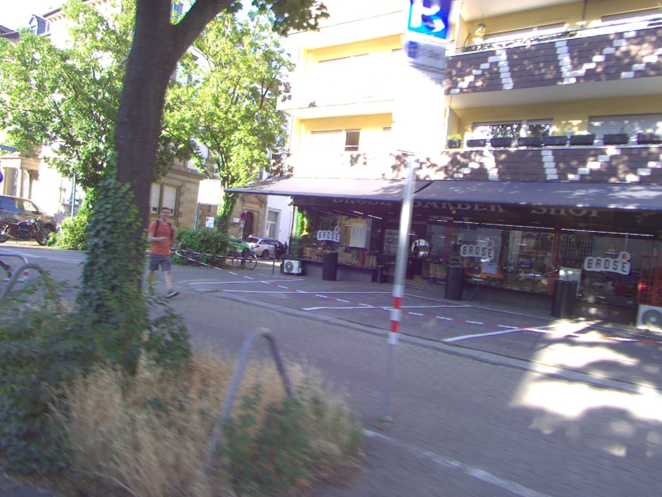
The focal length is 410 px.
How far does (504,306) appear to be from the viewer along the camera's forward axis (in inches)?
471

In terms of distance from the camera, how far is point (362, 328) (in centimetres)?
737

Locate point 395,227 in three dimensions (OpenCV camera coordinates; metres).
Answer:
(2.41, -0.74, 15.21)

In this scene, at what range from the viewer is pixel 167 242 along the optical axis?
8318 millimetres

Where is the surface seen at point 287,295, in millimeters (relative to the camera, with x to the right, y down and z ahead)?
(-1060, 1124, 10082)

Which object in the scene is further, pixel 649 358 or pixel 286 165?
pixel 286 165

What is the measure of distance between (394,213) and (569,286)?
6.14 metres

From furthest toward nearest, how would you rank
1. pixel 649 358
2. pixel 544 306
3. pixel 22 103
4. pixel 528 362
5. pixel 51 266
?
pixel 22 103
pixel 544 306
pixel 51 266
pixel 649 358
pixel 528 362

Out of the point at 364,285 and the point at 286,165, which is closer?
the point at 364,285

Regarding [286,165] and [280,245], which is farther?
[280,245]

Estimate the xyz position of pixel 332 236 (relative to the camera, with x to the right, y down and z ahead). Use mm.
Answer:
(85, -429, 15566)

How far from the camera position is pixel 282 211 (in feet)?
115

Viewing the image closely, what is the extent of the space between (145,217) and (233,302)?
188 inches

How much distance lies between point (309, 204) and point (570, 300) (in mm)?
9523

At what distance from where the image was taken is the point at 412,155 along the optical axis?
3434 millimetres

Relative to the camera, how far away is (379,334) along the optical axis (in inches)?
274

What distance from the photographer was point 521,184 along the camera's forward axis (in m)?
10.7

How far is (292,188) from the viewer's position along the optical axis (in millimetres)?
13358

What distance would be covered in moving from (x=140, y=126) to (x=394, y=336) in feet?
16.0

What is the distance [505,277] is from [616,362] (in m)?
6.54

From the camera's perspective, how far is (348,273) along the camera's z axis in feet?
51.3

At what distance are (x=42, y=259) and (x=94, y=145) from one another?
730 centimetres

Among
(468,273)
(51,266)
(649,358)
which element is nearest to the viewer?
(649,358)
